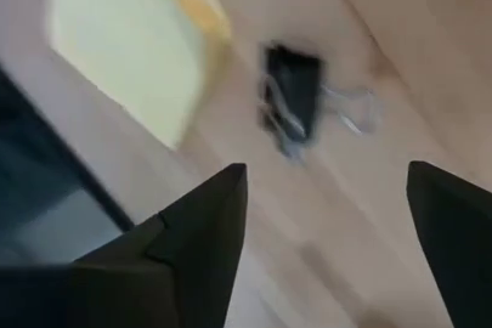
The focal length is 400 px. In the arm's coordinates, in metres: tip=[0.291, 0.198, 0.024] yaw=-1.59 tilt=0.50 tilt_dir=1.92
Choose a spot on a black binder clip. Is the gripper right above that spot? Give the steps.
Black binder clip: at (299, 99)
Spot straight below the gripper: (373, 127)
Offset right in the image: about -0.024 m
Offset up in the image: about 0.009 m
Image right, in the arm's axes = (cos(yaw), sin(yaw)) = (cos(-1.59), sin(-1.59)) = (-0.019, -1.000)
Image up, in the arm's axes = (-sin(yaw), cos(yaw)) = (1.000, -0.019)
Move = offset right * image right + offset up * image up = -0.024 * (-0.019, -1.000) + 0.009 * (1.000, -0.019) = (0.009, 0.024) m
Target = tip + move = (0.291, 0.198) + (0.009, 0.024) = (0.300, 0.222) m
Length of the move = sqrt(0.009^2 + 0.024^2) = 0.026 m
Lined up (within 0.02 m)? 0.026 >= 0.02, so no
